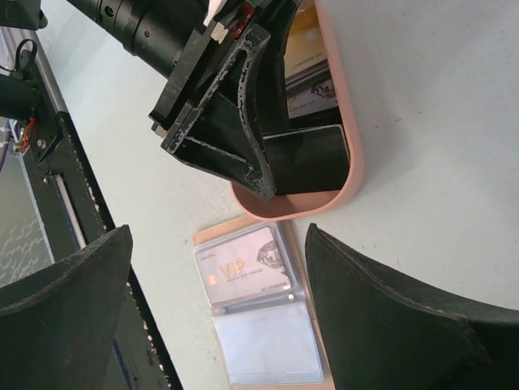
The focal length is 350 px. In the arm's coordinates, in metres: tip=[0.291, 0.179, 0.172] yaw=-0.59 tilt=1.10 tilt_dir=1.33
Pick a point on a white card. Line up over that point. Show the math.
White card: pixel (242, 270)
Going straight down, the gripper lands at: (331, 233)
Offset right in the image ~ -0.076 m
Offset up in the image ~ -0.033 m
Image right, in the arm's axes = (cos(yaw), sin(yaw)) = (cos(-0.59), sin(-0.59)) = (0.831, -0.556)
Image up, in the arm's axes = (-sin(yaw), cos(yaw)) = (0.556, 0.831)
Move = offset right * image right + offset up * image up = -0.076 * (0.831, -0.556) + (-0.033) * (0.556, 0.831) = (-0.082, 0.015) m
New position = tip + move = (0.291, 0.179) + (-0.082, 0.015) = (0.209, 0.194) m
Distance to move = sqrt((-0.082)**2 + 0.015**2) = 0.083 m
Lined up before moving (within 0.02 m)? 0.083 >= 0.02, so no
